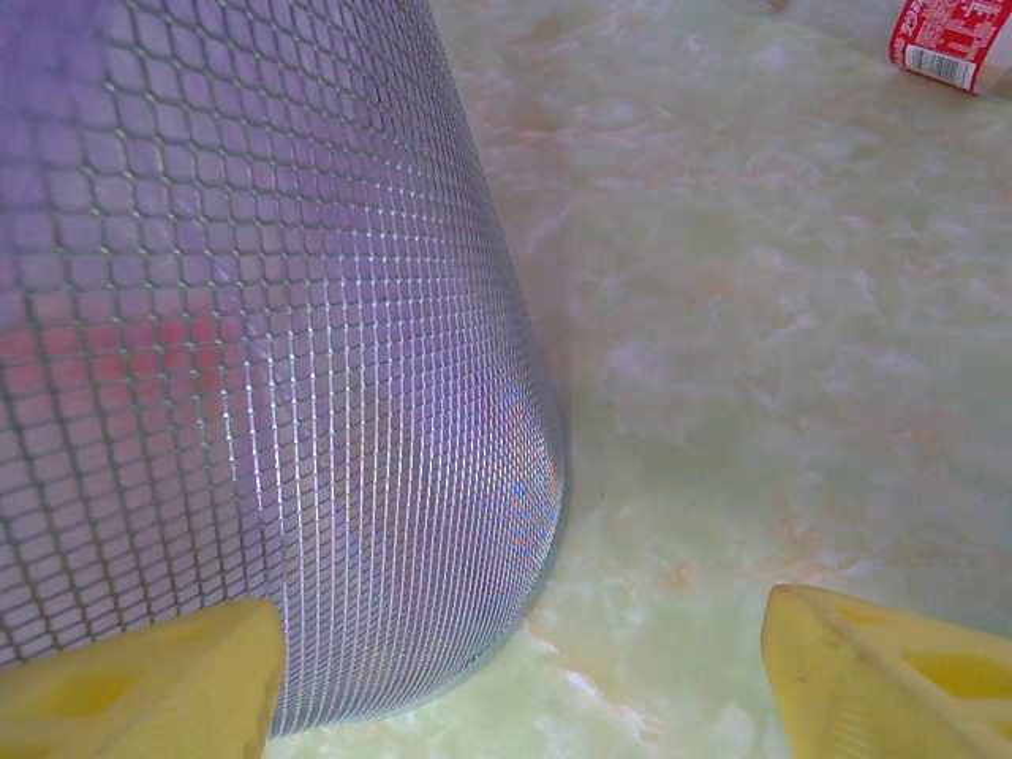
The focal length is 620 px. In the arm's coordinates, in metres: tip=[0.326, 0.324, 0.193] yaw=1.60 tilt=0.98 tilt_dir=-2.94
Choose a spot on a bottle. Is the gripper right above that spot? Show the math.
Bottle: pixel (954, 43)
Spot straight below the gripper: (639, 687)
Error right in the picture ≈ 0.188 m
Error up in the picture ≈ 0.269 m
Picture right, in the arm's axes = (cos(yaw), sin(yaw)) = (cos(1.60), sin(1.60)) = (-0.029, 1.000)
Picture up, in the arm's axes = (-sin(yaw), cos(yaw)) = (-1.000, -0.029)
Move = error right · picture right + error up · picture up = 0.188 · (-0.029, 1.000) + 0.269 · (-1.000, -0.029) = (-0.274, 0.180) m
Goal = tip + move = (0.326, 0.324) + (-0.274, 0.180) = (0.052, 0.504) m
Length of the move = √((-0.274)² + 0.180²) = 0.328 m
Lined up (within 0.02 m)? 0.328 ≥ 0.02, so no
